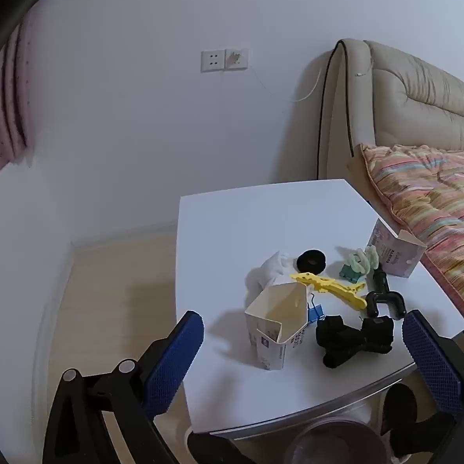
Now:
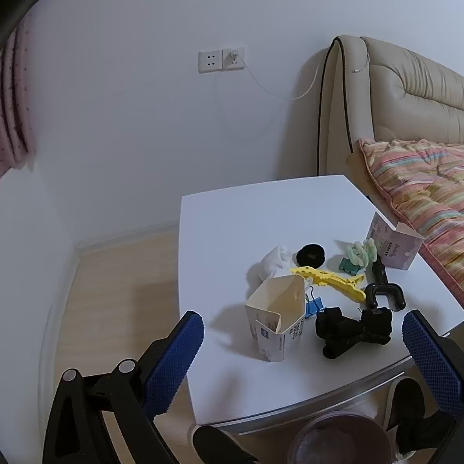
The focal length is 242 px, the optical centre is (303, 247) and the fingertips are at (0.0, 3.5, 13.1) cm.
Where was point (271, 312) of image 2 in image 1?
[272, 321]
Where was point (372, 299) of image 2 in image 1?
[373, 307]
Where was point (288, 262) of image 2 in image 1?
[288, 268]
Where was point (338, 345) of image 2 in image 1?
[340, 355]
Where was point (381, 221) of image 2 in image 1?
[384, 228]
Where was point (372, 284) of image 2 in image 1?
[373, 292]
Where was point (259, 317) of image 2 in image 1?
[259, 326]
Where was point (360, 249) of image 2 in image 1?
[362, 256]
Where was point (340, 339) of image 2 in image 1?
[342, 349]
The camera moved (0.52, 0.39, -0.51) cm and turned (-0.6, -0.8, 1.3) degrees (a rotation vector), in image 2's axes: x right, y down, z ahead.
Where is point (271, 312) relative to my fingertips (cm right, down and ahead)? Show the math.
Match in image 1: (272, 321)
Lens distortion: small
Corrected for the turn = (272, 321) rotated by (0.6, 0.8, -1.3) degrees = (277, 319)
Parallax in y = 319 − 312 = 7 px, too small to triangulate
Depth by eye ≈ 18.3 cm
Right of the camera = (x − centre x) × depth / focal length = (271 − 303) × 18.3 / 242 = -2.4 cm
Down from the camera = (y − centre y) × depth / focal length = (312 − 247) × 18.3 / 242 = 4.9 cm
From the fingertips = (right, down, depth) − fingertips = (-2.4, 4.9, 18.3) − (0.0, 3.5, 13.1) = (-2.4, 1.4, 5.2) cm
Between the fingers? no
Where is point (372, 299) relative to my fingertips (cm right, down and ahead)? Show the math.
Match in image 1: (373, 307)
Lens distortion: small
Corrected for the turn = (373, 307) rotated by (0.6, 0.8, -1.3) degrees = (378, 303)
Parallax in x = 378 − 372 = 6 px, too small to triangulate
Depth by eye ≈ 27.0 cm
Right of the camera ≈ 8.0 cm
Down from the camera ≈ 6.0 cm
From the fingertips = (right, down, depth) − fingertips = (8.0, 6.0, 27.0) − (0.0, 3.5, 13.1) = (8.0, 2.5, 13.9) cm
Between the fingers? no
